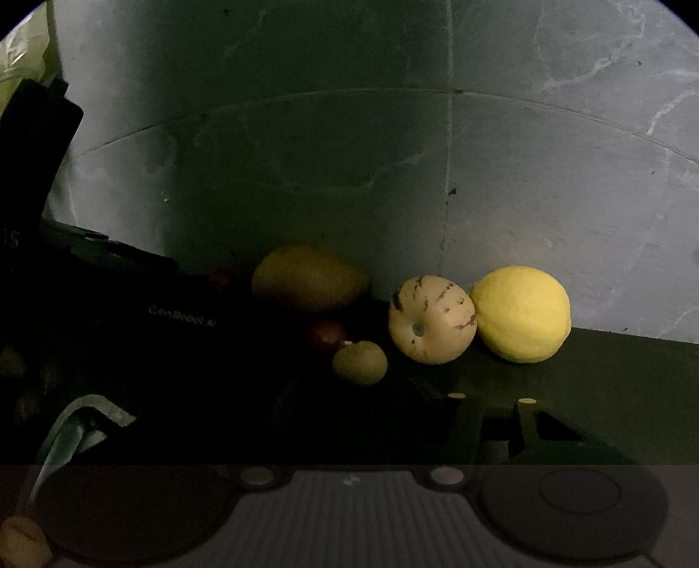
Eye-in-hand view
Depth to the lemon at [522, 314], please.
1: 285 mm
2: 143 mm
-> 2
The point at [620, 441] — depth?
1: 191 mm
2: 129 mm
3: 58 mm
4: 87 mm
-> 2
How far does the point at [515, 372] lie from the point of view of this shot?
1: 252 mm
2: 371 mm
3: 172 mm
-> 3
Out of the point at [628, 214] and the point at [271, 214], which one is the farther away?
1: the point at [628, 214]
2: the point at [271, 214]
-> 2
How far back from the lens is the point at [275, 107]?
1: 76 mm
2: 283 mm
3: 147 mm
4: 545 mm
-> 3
Q: distance between the point at [275, 107] and the lemon at [522, 314]?
1: 102 mm
2: 436 mm
3: 269 mm
4: 165 mm
-> 4
